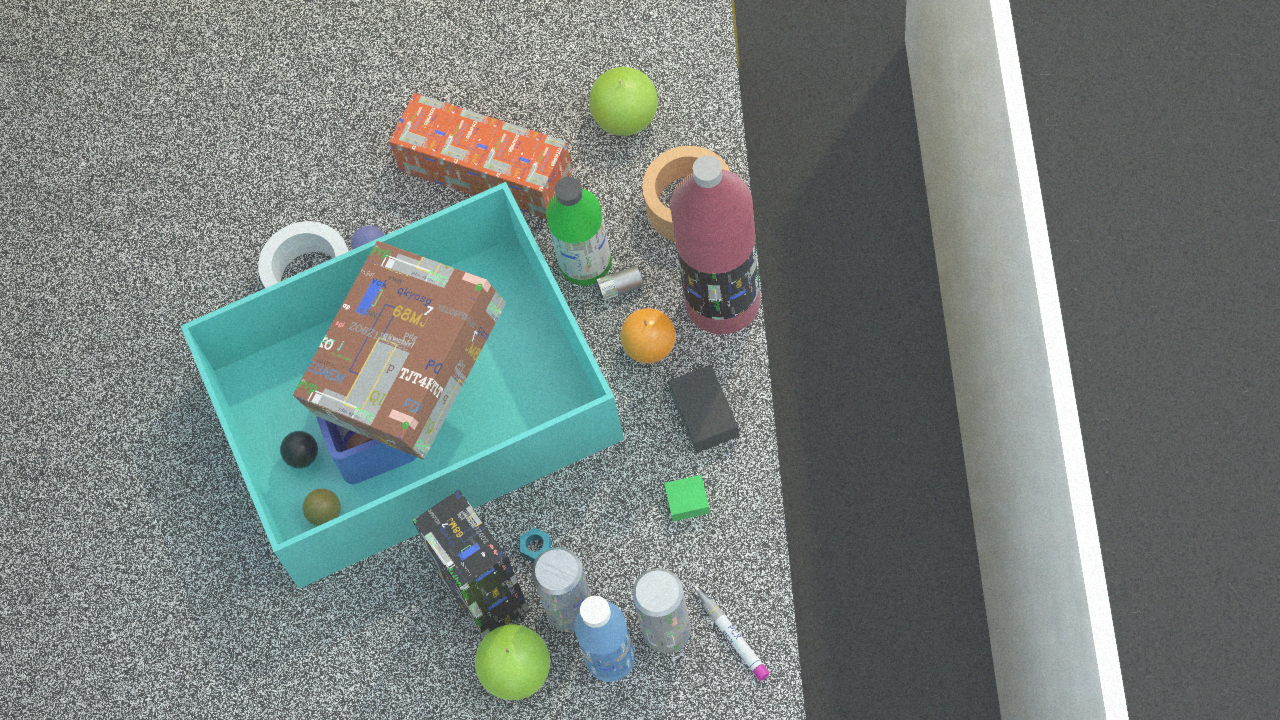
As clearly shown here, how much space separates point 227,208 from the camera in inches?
107.35

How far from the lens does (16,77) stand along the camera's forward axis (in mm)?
2833

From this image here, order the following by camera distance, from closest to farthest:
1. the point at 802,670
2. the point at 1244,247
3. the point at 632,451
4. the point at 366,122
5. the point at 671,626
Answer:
the point at 671,626, the point at 632,451, the point at 366,122, the point at 802,670, the point at 1244,247

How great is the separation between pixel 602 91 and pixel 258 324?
487 millimetres

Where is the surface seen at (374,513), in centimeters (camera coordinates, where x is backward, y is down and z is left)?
(-243.3, 16.5, 28.6)

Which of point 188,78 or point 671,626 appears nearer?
point 671,626

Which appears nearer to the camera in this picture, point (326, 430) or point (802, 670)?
point (326, 430)

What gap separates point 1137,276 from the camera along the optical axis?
337.8 centimetres

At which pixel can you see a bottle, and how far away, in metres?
[716,247], 2.404 metres

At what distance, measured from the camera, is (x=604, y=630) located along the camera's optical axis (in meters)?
2.316

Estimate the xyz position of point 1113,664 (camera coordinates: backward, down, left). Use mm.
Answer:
(-2119, 286, -445)

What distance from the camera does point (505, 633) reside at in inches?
94.44

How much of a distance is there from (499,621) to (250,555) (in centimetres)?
30.3

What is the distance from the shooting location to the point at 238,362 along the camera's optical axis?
103.74 inches

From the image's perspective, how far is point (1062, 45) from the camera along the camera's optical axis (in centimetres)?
355.7

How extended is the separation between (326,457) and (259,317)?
0.581 ft

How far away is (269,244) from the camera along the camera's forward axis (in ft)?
8.680

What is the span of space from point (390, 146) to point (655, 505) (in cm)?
54.2
